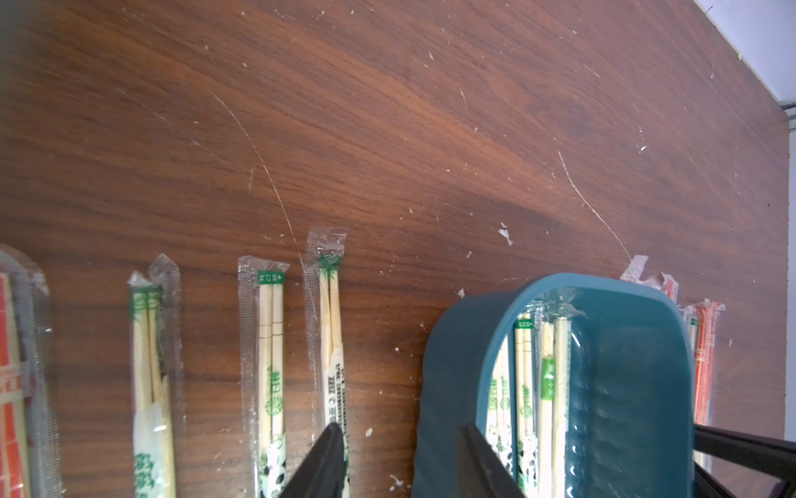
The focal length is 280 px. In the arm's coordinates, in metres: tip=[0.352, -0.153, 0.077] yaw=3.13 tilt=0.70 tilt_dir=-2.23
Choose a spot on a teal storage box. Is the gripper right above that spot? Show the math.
Teal storage box: at (631, 388)
Spot straight below the gripper: (348, 379)
Error right in the image ≈ 0.187 m
Error up in the image ≈ -0.019 m
Image right, in the arm's axes = (cos(yaw), sin(yaw)) = (cos(3.13), sin(3.13)) = (-1.000, 0.012)
Image up, in the arm's axes = (-sin(yaw), cos(yaw)) = (-0.012, -1.000)
Move = error right · image right + error up · image up = 0.187 · (-1.000, 0.012) + (-0.019) · (-0.012, -1.000) = (-0.187, 0.021) m
Goal = tip + move = (0.352, -0.153) + (-0.187, 0.021) = (0.165, -0.132) m
Distance to move = √((-0.187)² + 0.021²) = 0.188 m
Lined up (within 0.02 m)? 0.188 ≥ 0.02, so no
